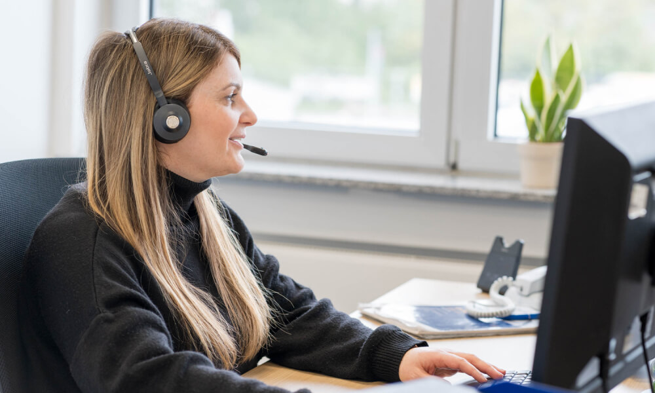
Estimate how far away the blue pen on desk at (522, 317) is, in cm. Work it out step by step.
Opposite edges: (500, 318), (539, 316)
True span parallel to the image plane ≈ 5.7 cm
Span in the image = √((539 − 500)² + (318 − 316)²) = 39 px
Focal length ≈ 1570 px
Distance = focal length × true span ÷ span in the image = 1570 × 5.7 ÷ 39 = 229.5 cm
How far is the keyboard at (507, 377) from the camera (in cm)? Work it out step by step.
Opposite edges: (462, 382), (530, 377)
True span parallel to the image plane ≈ 8.9 cm
Span in the image = √((530 − 462)² + (382 − 377)²) = 68 px
Distance = focal length × true span ÷ span in the image = 1570 × 8.9 ÷ 68 = 205.5 cm
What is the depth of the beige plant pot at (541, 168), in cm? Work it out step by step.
Opposite edges: (541, 142), (541, 189)
True span parallel to the image plane ≈ 8.3 cm
Span in the image = 189 − 142 = 47 px
Distance = focal length × true span ÷ span in the image = 1570 × 8.3 ÷ 47 = 277.3 cm
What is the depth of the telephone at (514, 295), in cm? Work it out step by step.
Opposite edges: (465, 307), (543, 288)
True span parallel to the image plane ≈ 12.2 cm
Span in the image = √((543 − 465)² + (307 − 288)²) = 80 px
Distance = focal length × true span ÷ span in the image = 1570 × 12.2 ÷ 80 = 239.4 cm
